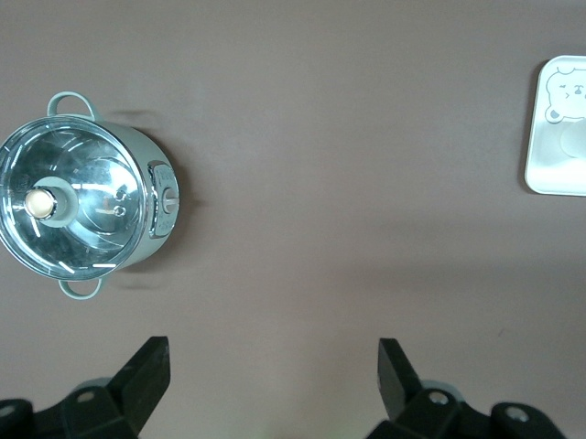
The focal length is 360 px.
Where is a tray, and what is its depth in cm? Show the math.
Position in the image: (550, 174)
Endpoints: (554, 58), (554, 194)
Size in the image = 194 - 58 = 136 px
Physical size ≈ 21.9 cm
Distance = focal length × physical size / size in the image = 360 × 21.9 / 136 = 58.0 cm
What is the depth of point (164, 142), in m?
0.626
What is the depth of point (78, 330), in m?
0.685
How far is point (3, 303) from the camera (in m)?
0.686
